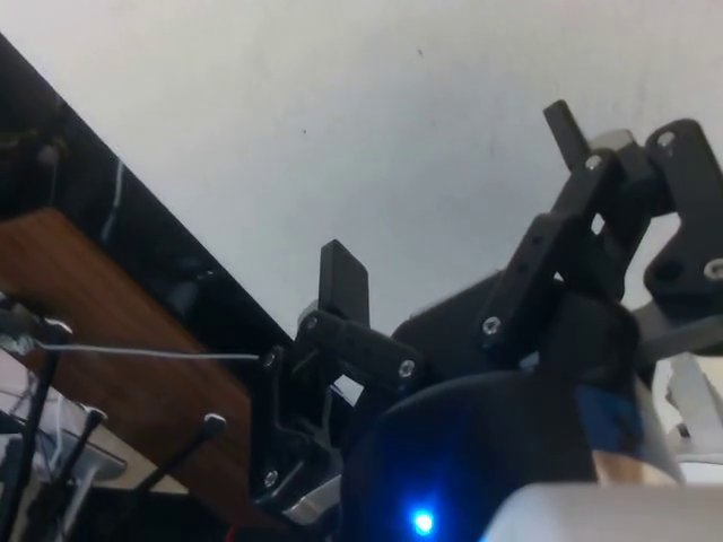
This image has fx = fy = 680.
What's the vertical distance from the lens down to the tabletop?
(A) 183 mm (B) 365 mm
(B)
